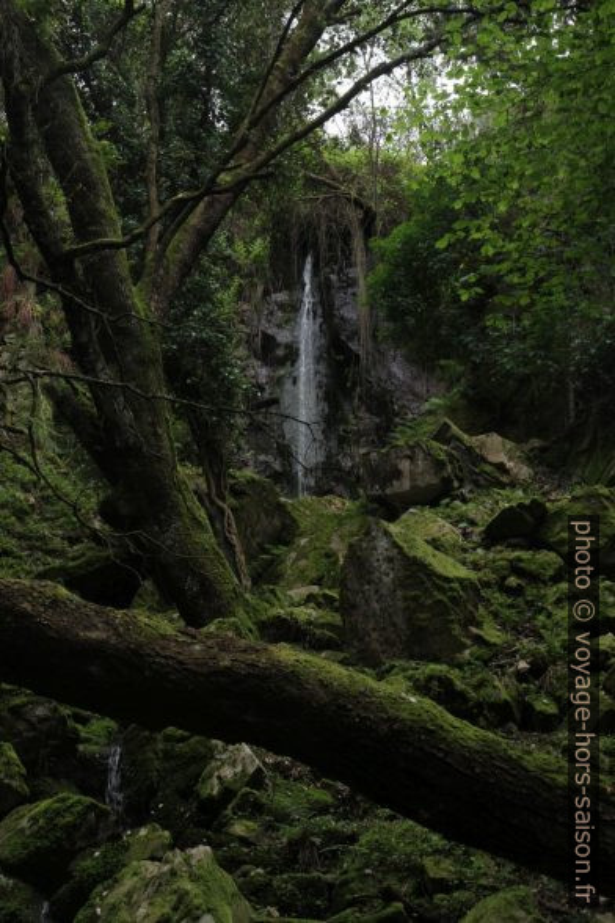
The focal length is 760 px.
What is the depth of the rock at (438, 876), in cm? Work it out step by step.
Opposite edges: (422, 874), (458, 874)
Actual span ~ 16.1 cm
Span in the image = 458 - 422 = 36 px
Distance = focal length * actual span / span in the image = 760 * 16.1 / 36 = 339.9 cm
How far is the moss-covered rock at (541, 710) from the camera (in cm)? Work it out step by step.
Opposite edges: (520, 713), (560, 713)
Actual span ~ 25.7 cm
Span in the image = 560 - 520 = 40 px
Distance = focal length * actual span / span in the image = 760 * 25.7 / 40 = 488.3 cm
